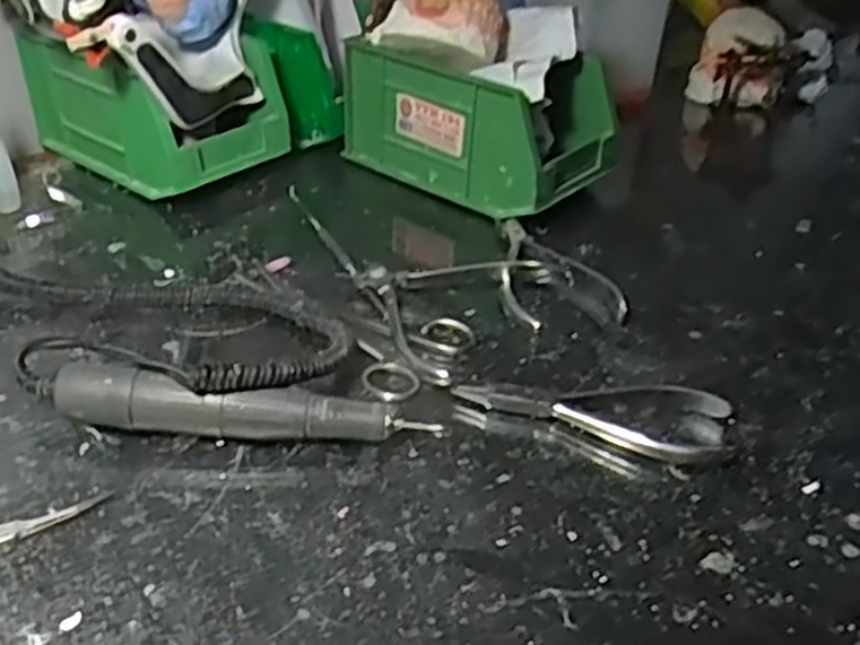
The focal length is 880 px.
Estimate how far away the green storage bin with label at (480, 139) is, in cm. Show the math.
Endpoints: (344, 123), (618, 142)
Physical size ≈ 19.0 cm
Apparent size = √((618 − 344)² + (142 − 123)²) = 275 px
Distance from the camera = focal length × physical size / apparent size = 880 × 19.0 / 275 = 60.8 cm
